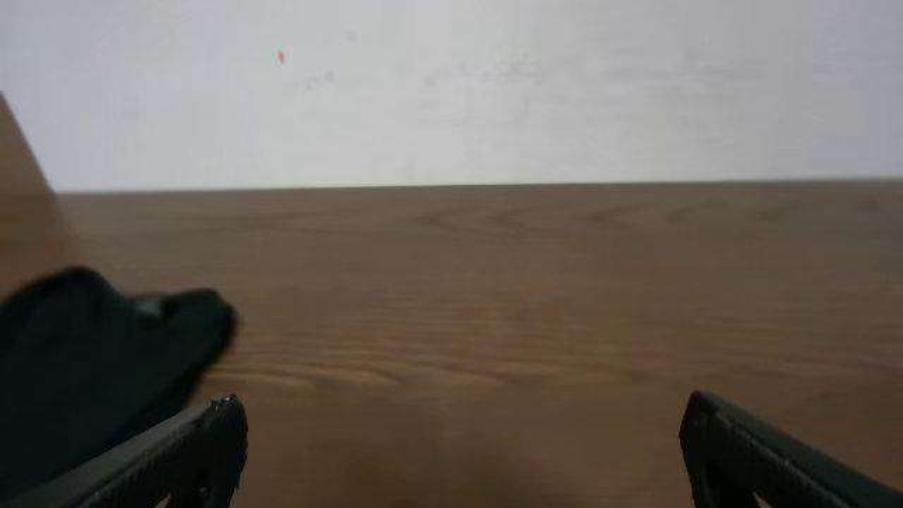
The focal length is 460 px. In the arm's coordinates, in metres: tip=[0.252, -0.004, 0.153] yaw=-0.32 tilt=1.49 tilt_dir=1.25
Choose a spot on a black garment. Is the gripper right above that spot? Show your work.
Black garment: at (85, 359)
Going straight down, the gripper lands: below the image
Offset right in the image ≈ -0.246 m
Offset up in the image ≈ 0.158 m
Image right, in the arm's axes = (cos(yaw), sin(yaw)) = (cos(-0.32), sin(-0.32)) = (0.949, -0.315)
Image up, in the arm's axes = (-sin(yaw), cos(yaw)) = (0.315, 0.949)
Move = offset right × image right + offset up × image up = -0.246 × (0.949, -0.315) + 0.158 × (0.315, 0.949) = (-0.184, 0.227) m
New position = tip + move = (0.252, -0.004) + (-0.184, 0.227) = (0.068, 0.223) m
Length of the move = √((-0.184)² + 0.227²) = 0.292 m
Lined up (within 0.02 m)? 0.292 ≥ 0.02, so no
